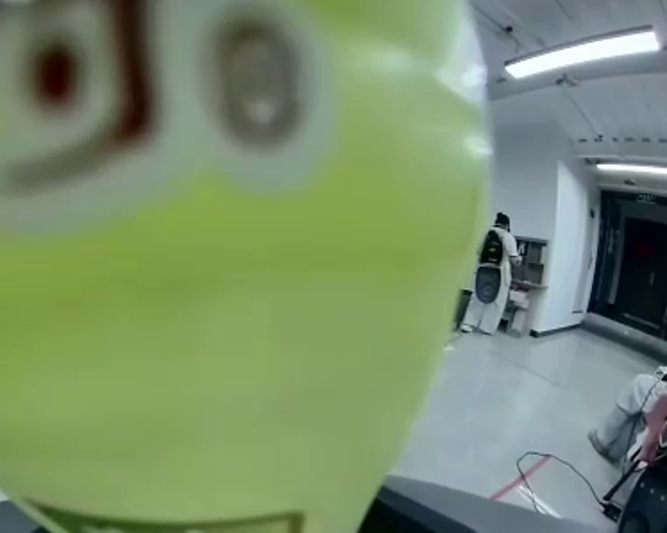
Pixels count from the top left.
the point at x=469, y=367 vs the point at x=480, y=279 closest:
the point at x=469, y=367
real distance the point at x=421, y=428 to the point at x=487, y=247:
2.65 m
depth to the point at x=417, y=451:
1.18 m
Distance (the point at x=458, y=478, the point at x=421, y=456):
0.21 m
further back: the point at x=487, y=247 or the point at x=421, y=428:
the point at x=487, y=247
distance camera to the point at x=458, y=478:
1.01 m
the point at x=421, y=456 range from camera:
1.14 m
